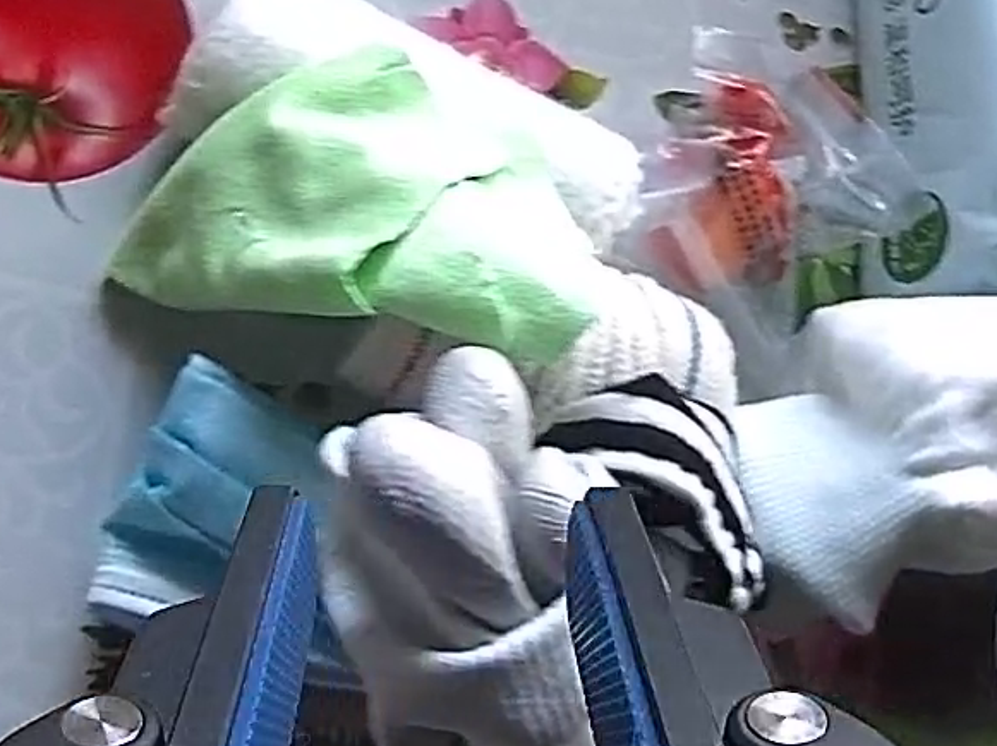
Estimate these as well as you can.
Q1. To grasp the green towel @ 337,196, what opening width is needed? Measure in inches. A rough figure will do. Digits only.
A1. 3

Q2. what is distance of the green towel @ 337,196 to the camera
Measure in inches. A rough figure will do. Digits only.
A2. 7

